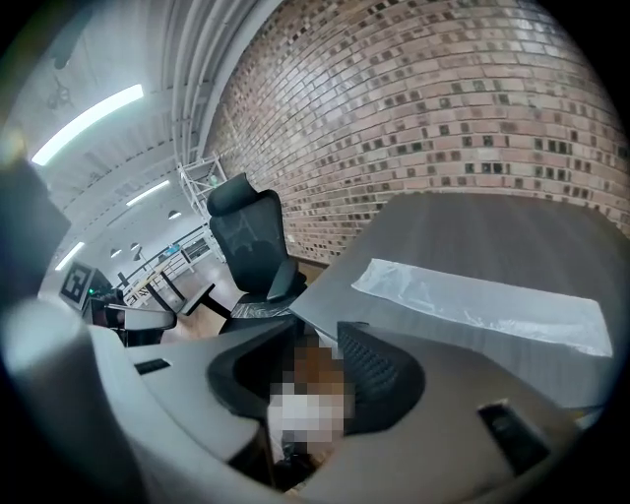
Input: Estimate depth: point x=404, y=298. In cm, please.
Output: 22.8 centimeters
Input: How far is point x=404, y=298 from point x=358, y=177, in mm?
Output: 803 millimeters
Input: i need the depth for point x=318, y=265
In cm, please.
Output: 168.9 centimeters
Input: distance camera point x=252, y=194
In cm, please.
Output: 69.5 centimeters
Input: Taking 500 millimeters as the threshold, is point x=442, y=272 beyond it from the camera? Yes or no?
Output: no
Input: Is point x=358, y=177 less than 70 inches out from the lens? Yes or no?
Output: yes
